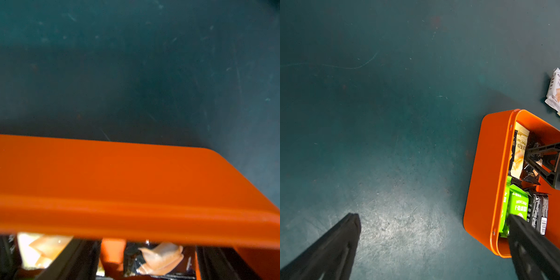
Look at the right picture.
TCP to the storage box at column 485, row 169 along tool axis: 11.2 cm
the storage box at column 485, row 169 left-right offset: 7.1 cm to the right
